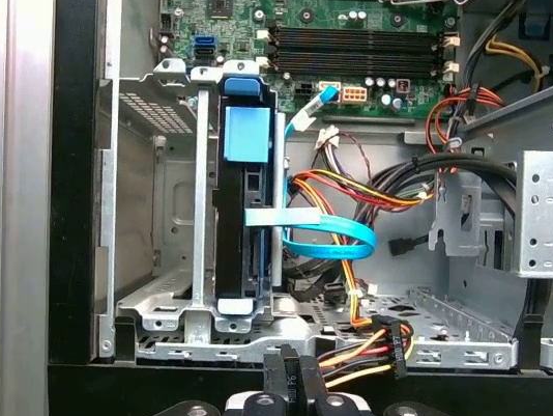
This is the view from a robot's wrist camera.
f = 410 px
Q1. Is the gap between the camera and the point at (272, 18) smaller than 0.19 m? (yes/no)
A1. no

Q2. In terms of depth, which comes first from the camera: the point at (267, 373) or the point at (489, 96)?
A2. point at (267, 373)

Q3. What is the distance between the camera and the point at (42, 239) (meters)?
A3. 0.353

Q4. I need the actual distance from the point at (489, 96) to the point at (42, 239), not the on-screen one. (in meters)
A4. 0.381

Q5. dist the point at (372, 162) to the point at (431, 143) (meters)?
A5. 0.049

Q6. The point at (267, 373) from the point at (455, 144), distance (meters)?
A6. 0.241

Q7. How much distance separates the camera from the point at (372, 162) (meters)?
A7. 0.354

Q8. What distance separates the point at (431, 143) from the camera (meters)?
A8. 0.330

